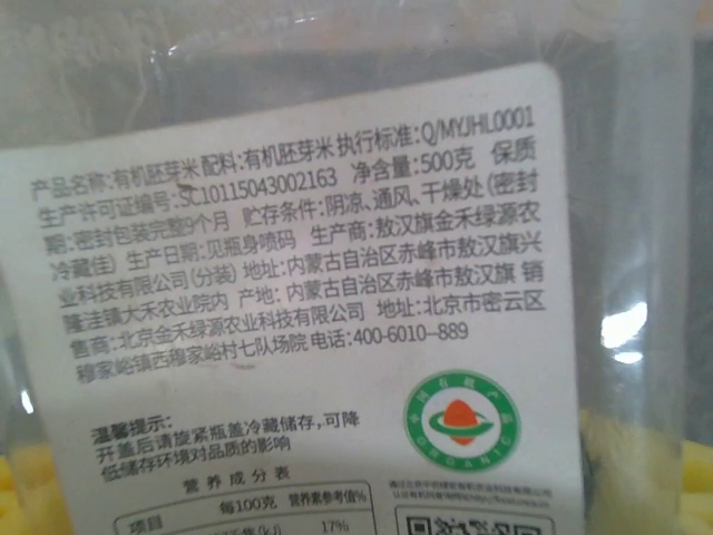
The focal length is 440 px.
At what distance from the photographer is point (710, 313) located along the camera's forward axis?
0.389 m
